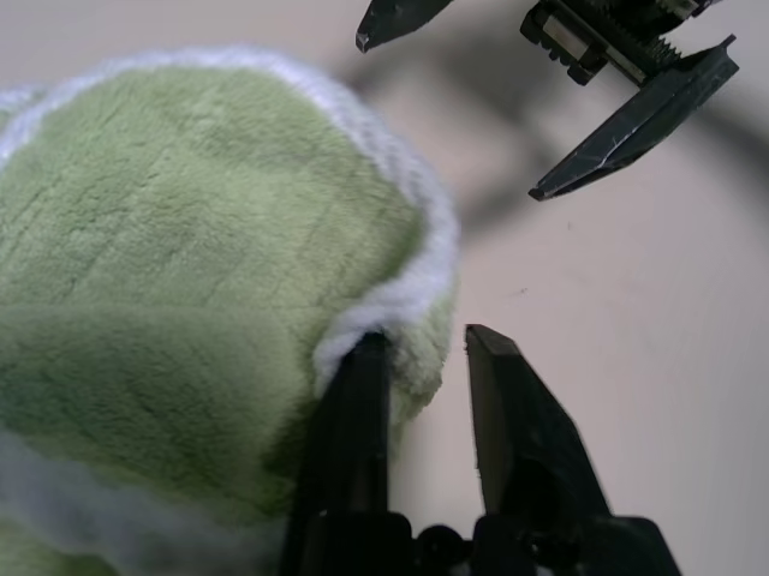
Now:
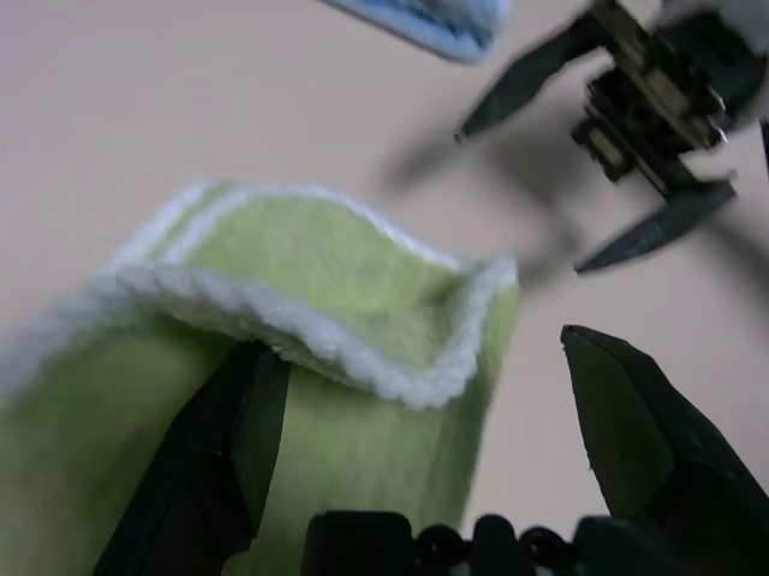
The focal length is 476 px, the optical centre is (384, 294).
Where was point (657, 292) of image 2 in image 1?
[653, 211]
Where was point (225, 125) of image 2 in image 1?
[86, 55]
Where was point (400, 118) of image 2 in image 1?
[320, 28]
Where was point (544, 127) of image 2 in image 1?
[508, 26]
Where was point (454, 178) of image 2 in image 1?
[391, 95]
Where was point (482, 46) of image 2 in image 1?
out of view
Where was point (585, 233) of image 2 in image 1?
[561, 148]
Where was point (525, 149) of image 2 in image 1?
[483, 54]
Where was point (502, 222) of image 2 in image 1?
[454, 144]
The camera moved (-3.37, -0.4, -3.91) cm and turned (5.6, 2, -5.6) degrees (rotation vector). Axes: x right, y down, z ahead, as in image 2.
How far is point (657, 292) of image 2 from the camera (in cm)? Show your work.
Same point in image 1: (653, 211)
Lens distortion: small
Corrected for the turn = (653, 211) rotated by (-5.6, -2, 5.6) degrees = (633, 284)
Shift in x = 633 - 657 = -24 px
Pixels from centre = 633 - 384 = 249 px
Depth = (focal length * move right - pixels from centre * move ahead) / shift = (476 * (-3.37) - 249 * (-3.91)) / (-24) = (-1604.12 - (-973.59)) / (-24) = -630.53 / (-24) = 26.3 cm
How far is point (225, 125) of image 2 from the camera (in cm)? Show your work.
Same point in image 1: (86, 55)
Lens distortion: small
Corrected for the turn = (86, 55) rotated by (-5.6, -2, 5.6) degrees = (99, 79)
Shift in x = 99 - 225 = -126 px
Pixels from centre = 99 - 384 = -285 px
Depth = (focal length * move right - pixels from centre * move ahead) / shift = (476 * (-3.37) - (-285) * (-3.91)) / (-126) = (-1604.12 - 1114.35) / (-126) = -2718.47 / (-126) = 21.6 cm
